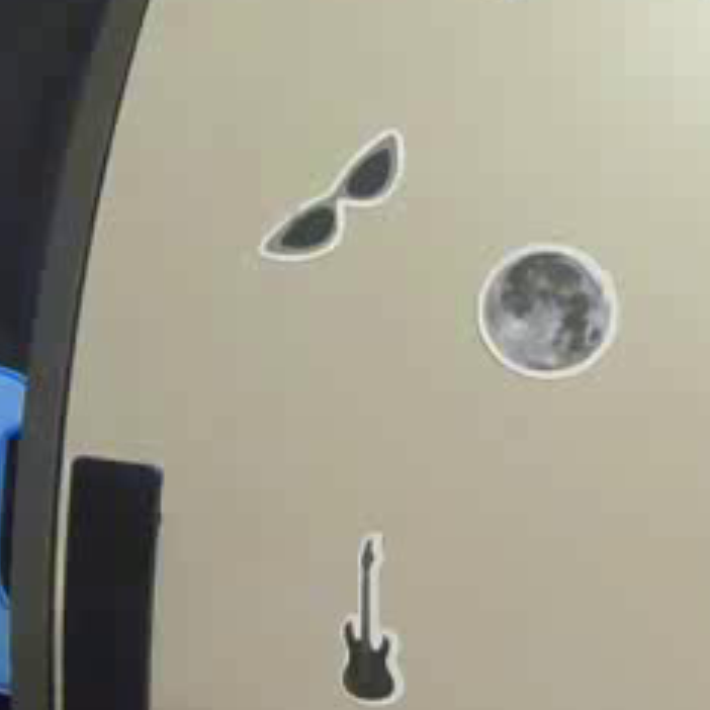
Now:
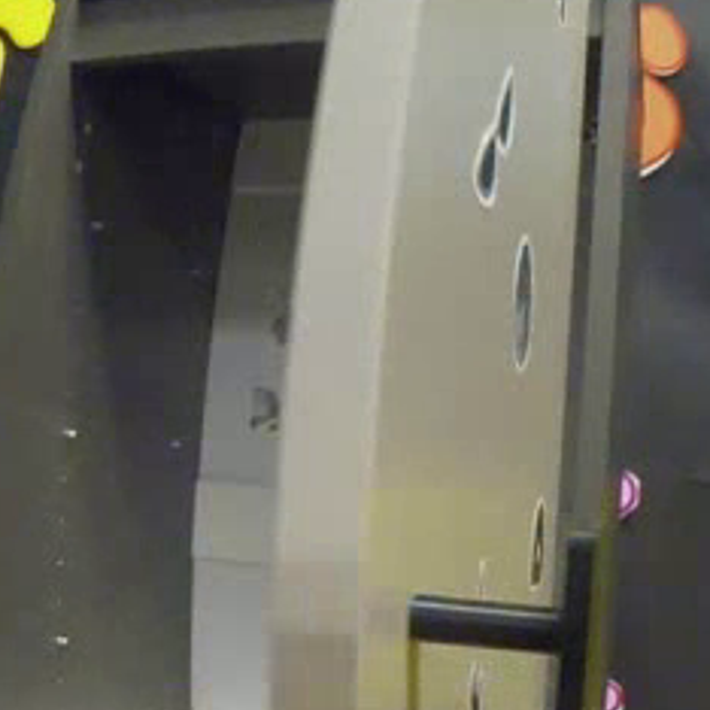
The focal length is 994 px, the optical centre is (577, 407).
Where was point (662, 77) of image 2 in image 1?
out of view
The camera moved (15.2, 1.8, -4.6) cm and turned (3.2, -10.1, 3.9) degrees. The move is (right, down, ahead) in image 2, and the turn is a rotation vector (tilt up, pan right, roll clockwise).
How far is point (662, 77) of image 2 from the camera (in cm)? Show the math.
Same point in image 1: out of view, so can't triangulate
Depth by eye ≈ 105.3 cm
